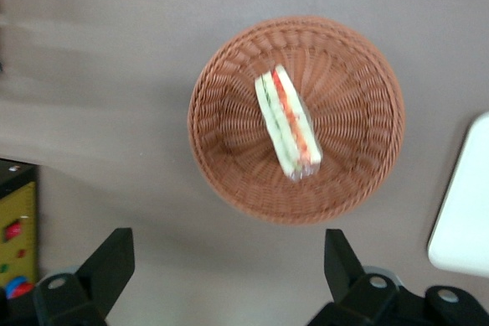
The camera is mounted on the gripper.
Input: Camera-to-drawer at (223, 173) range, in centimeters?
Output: I don't see any drawer in this image.
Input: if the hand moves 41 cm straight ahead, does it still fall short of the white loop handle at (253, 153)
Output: I don't see any white loop handle in this image.
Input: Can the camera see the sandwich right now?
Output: Yep.
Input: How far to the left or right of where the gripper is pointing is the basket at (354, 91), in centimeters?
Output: Right by 15.6 cm.
